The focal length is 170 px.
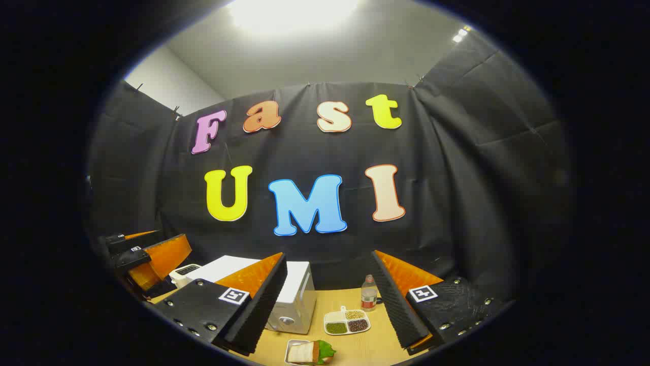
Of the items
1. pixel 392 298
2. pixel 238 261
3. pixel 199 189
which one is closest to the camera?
pixel 392 298

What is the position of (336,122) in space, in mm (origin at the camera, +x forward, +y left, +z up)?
(799, -56, 382)

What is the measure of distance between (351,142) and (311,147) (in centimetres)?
20.1

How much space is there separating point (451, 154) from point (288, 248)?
3.137ft

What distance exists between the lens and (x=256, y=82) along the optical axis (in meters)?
1.606

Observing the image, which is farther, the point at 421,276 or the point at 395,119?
the point at 395,119

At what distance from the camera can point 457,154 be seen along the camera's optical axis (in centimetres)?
58.8

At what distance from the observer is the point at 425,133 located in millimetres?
725

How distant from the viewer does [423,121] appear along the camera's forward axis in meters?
0.739

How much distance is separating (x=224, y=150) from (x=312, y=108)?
571 mm

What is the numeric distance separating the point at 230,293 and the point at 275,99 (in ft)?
3.431

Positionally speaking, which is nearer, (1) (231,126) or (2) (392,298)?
(2) (392,298)

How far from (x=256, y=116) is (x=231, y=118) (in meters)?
0.186

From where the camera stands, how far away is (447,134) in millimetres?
636

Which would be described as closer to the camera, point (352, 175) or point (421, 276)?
point (421, 276)

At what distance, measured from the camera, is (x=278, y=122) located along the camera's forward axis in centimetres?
79.2

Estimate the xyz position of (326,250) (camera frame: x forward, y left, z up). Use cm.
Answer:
(69.8, -0.4, -34.1)

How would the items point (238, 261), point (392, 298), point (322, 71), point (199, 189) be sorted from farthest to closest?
point (322, 71)
point (199, 189)
point (238, 261)
point (392, 298)

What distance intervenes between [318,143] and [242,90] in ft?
6.443

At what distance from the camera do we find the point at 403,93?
32.62 inches

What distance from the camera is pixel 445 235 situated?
2.035ft

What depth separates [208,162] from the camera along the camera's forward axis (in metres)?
0.750

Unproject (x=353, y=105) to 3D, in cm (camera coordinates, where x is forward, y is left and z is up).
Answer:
(82.6, -16.1, 52.4)
